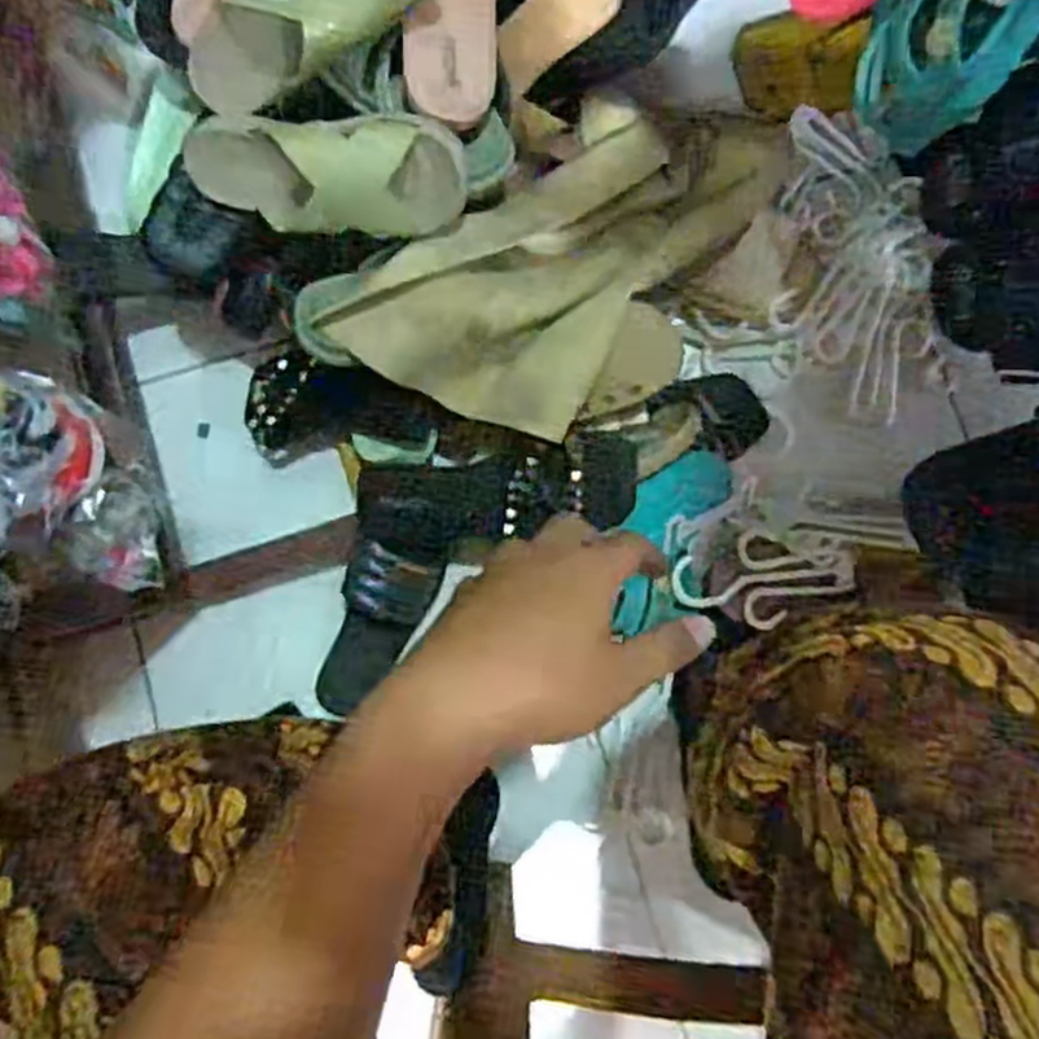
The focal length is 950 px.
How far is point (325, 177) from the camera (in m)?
0.644
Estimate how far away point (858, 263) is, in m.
0.847
